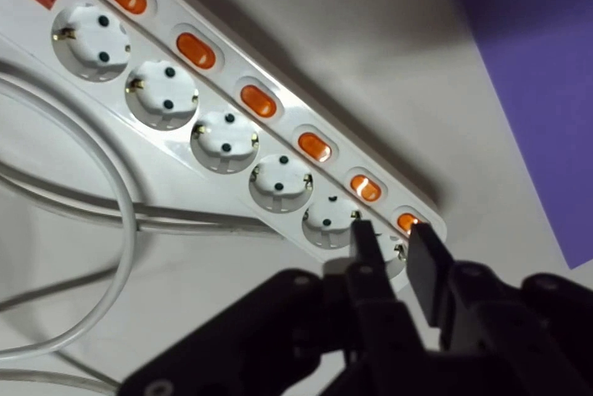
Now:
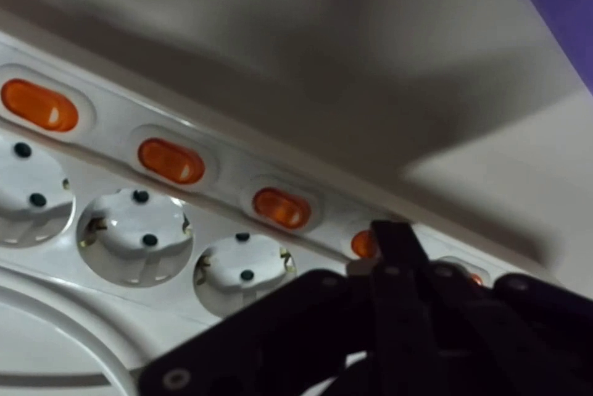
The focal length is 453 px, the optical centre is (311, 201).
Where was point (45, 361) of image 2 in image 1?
[75, 178]
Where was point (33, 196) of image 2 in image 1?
[101, 53]
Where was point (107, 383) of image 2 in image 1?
[113, 206]
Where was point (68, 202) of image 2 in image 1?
[123, 63]
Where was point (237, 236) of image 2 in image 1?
[226, 117]
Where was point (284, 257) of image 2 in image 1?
[253, 141]
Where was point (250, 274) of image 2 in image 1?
[228, 147]
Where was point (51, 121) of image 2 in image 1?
[130, 5]
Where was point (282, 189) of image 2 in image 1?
[261, 89]
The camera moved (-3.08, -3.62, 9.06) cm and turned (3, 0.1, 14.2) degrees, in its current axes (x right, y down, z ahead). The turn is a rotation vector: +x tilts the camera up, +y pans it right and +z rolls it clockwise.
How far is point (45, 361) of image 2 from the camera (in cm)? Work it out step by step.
In image 1: (75, 178)
Lens distortion: small
With the camera's turn undone = (75, 178) rotated by (-3, -0.1, -14.2) degrees = (78, 260)
Shift in y = 260 − 361 = -101 px
Pixels from centre = 260 − 201 = 59 px
Depth = (focal length × move down − pixels from centre × move ahead) ÷ shift = (453 × (-3.62) − 59 × 9.06) ÷ (-101) = (-1639.86 − 534.54) ÷ (-101) = -2174.4 ÷ (-101) = 21.5 cm
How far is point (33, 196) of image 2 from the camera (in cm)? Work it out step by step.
In image 1: (101, 53)
Lens distortion: small
With the camera's turn undone = (101, 53) rotated by (-3, -0.1, -14.2) degrees = (76, 134)
Shift in y = 134 − 196 = -62 px
Pixels from centre = 134 − 201 = -67 px
Depth = (focal length × move down − pixels from centre × move ahead) ÷ shift = (453 × (-3.62) − (-67) × 9.06) ÷ (-62) = (-1639.86 − (-607.02)) ÷ (-62) = -1032.84 ÷ (-62) = 16.7 cm
